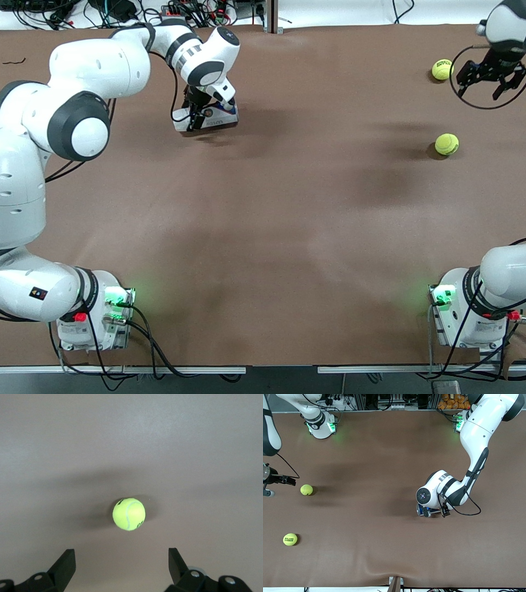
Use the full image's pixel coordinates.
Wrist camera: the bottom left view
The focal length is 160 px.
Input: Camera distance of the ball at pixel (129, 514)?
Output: Estimated at 0.325 m.
